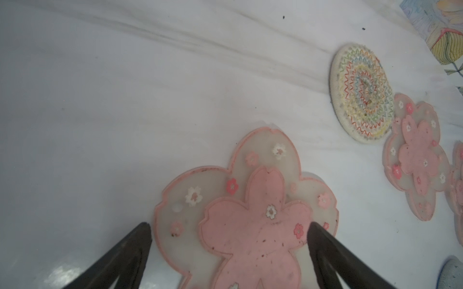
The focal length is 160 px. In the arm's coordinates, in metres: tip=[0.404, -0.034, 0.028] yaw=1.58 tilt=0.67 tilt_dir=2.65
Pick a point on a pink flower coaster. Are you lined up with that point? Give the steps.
Pink flower coaster: at (234, 217)
Going straight down, the gripper lands at: (216, 221)
Offset right in the image ~ 0.013 m
Offset up in the image ~ 0.002 m
Image right, in the arm's axes = (cos(yaw), sin(yaw)) = (cos(1.58), sin(1.58)) = (-0.009, 1.000)
Image up, in the arm's axes = (-sin(yaw), cos(yaw)) = (-1.000, -0.009)
Move = offset right * image right + offset up * image up = 0.013 * (-0.009, 1.000) + 0.002 * (-1.000, -0.009) = (-0.002, 0.013) m
Target = tip + move = (0.404, -0.034) + (-0.002, 0.013) = (0.402, -0.021) m
Length of the move = sqrt((-0.002)**2 + 0.013**2) = 0.013 m
Lined up (within 0.02 m)? 0.013 < 0.02, so yes
